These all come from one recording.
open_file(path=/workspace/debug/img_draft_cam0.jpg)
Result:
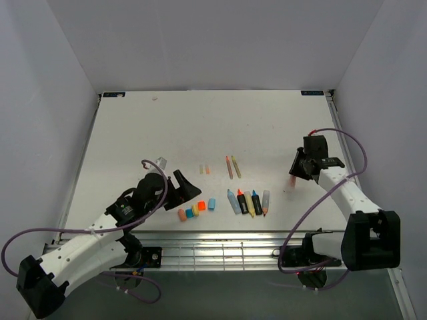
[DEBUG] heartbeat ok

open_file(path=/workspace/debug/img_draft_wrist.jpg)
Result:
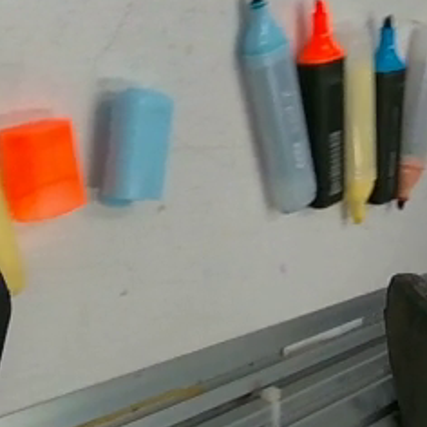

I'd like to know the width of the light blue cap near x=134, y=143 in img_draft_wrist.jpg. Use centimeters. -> 2.2 centimetres
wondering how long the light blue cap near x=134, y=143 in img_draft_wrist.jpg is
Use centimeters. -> 4.1 centimetres
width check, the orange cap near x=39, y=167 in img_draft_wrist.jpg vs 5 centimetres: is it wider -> No
